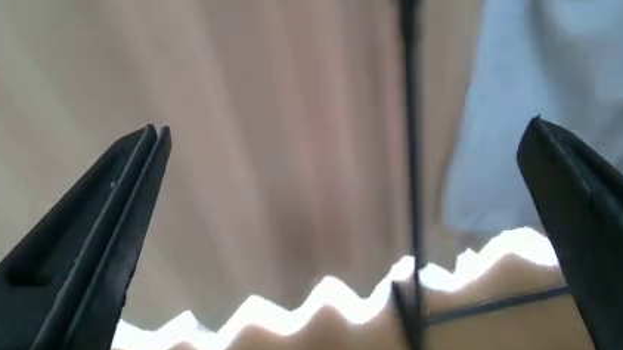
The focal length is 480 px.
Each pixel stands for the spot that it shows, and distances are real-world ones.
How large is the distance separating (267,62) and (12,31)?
347mm

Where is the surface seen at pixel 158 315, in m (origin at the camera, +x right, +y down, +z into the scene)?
(-0.369, 0.334, 1.164)

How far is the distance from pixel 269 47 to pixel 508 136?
0.400 m

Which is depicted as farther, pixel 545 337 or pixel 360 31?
pixel 545 337

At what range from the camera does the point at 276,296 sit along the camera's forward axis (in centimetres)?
114.1

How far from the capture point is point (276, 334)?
115.2 centimetres

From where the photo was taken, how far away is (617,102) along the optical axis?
0.610 m

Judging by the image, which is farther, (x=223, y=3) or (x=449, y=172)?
(x=449, y=172)

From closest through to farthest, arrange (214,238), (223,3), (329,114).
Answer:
(223,3) < (329,114) < (214,238)

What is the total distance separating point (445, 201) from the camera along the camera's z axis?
35.15 inches

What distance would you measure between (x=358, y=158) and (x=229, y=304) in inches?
21.34

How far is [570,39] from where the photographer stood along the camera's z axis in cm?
60.2

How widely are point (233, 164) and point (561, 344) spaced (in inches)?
29.98

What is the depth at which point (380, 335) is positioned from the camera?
3.608 ft

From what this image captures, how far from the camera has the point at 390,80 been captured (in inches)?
31.74

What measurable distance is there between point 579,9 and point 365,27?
0.909 ft

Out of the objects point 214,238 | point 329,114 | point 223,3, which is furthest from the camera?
point 214,238

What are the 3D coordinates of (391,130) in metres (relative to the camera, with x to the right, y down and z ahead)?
(0.142, -0.082, 0.878)

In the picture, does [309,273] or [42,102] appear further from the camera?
[309,273]

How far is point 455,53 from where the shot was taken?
0.744m

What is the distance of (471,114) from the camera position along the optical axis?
2.517 ft

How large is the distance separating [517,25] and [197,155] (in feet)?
1.782

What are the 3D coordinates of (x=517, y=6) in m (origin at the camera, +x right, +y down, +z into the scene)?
(0.269, -0.223, 0.633)
